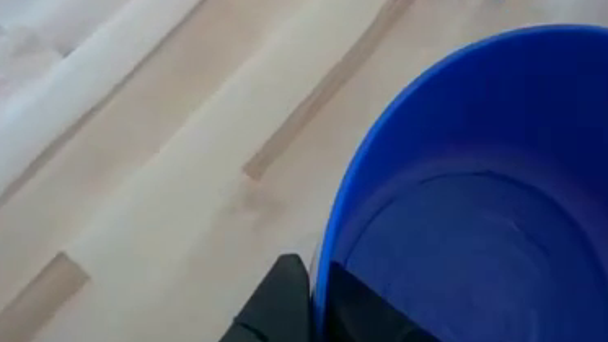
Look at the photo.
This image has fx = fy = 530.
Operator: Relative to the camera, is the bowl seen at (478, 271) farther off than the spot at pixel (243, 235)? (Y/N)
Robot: N.
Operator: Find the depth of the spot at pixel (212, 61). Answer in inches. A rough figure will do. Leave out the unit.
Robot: 13
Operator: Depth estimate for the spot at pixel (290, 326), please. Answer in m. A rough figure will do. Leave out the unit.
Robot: 0.07
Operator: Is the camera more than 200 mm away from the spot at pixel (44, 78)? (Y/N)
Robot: Y.
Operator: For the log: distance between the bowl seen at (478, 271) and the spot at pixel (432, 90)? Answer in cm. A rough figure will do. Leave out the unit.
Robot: 6
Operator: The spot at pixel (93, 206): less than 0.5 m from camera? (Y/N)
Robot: Y.
